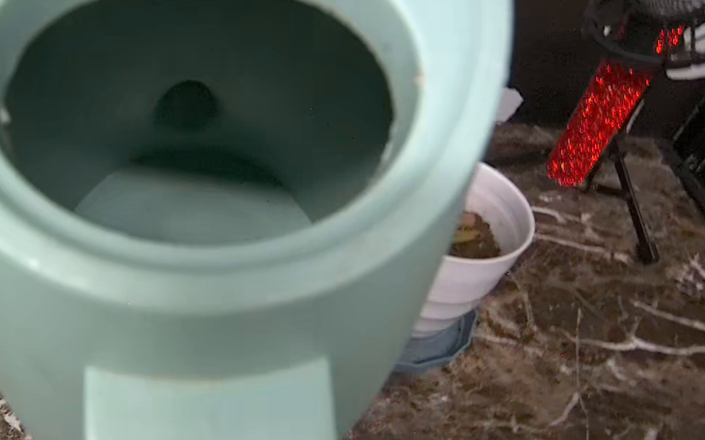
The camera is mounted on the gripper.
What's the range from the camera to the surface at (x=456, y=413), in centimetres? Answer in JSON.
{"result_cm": 43.4}
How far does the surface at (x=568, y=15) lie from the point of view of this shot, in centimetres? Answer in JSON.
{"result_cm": 69.5}
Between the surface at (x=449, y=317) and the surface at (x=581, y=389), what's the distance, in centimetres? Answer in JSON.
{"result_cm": 12.9}
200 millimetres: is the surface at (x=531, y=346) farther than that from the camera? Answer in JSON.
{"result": true}
